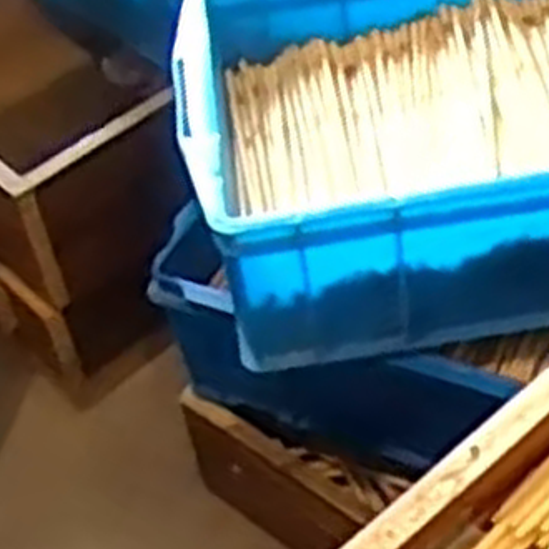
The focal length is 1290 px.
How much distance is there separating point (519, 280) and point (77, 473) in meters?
0.55

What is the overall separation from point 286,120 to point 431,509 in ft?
1.68

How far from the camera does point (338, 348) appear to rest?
3.035 feet

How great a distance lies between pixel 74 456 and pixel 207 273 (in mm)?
307

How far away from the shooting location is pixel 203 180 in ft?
2.90

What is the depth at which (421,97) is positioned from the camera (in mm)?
991

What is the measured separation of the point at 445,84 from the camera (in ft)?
3.26

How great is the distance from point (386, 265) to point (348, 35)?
263 millimetres

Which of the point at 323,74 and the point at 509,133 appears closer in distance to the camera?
the point at 509,133

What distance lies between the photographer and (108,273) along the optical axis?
4.094 ft

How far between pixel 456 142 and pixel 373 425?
303mm

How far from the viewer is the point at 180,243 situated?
1.05m

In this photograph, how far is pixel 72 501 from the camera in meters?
1.28

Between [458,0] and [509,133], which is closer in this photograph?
[509,133]

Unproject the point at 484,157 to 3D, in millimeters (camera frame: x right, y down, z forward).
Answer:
(151, -84, 918)

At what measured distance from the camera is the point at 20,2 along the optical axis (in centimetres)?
144.8

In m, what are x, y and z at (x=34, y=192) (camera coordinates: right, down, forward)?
(-0.208, -0.072, 1.141)

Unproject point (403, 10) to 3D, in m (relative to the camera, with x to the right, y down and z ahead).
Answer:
(0.106, -0.218, 1.056)

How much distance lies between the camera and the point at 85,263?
4.015 feet

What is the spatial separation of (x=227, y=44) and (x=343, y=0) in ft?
0.34

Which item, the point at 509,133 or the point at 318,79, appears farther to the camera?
the point at 318,79
